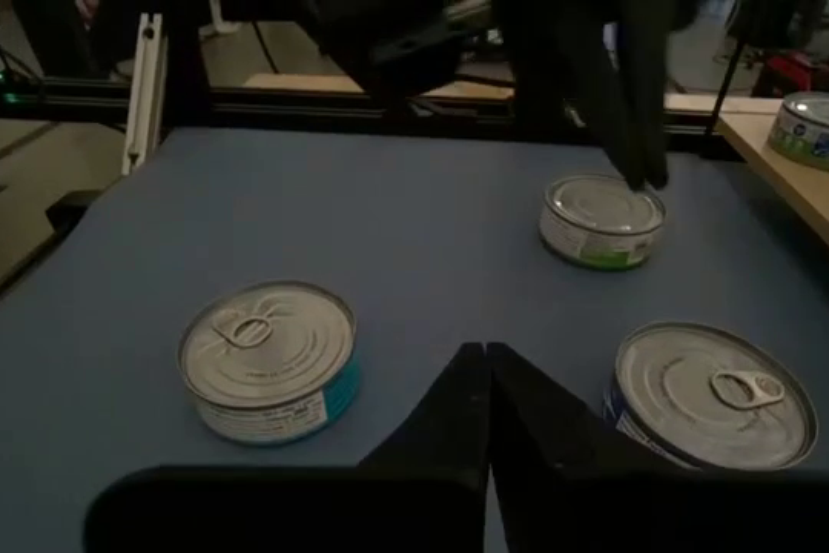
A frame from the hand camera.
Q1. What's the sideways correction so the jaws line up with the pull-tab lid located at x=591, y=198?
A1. To line the gripper up with the pull-tab lid located at x=591, y=198, it needs to move 102 mm to the right.

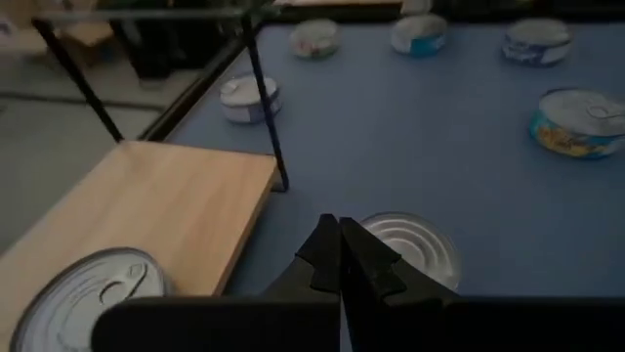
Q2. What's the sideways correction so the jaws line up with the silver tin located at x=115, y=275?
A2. To line the gripper up with the silver tin located at x=115, y=275, it needs to move 141 mm to the left.

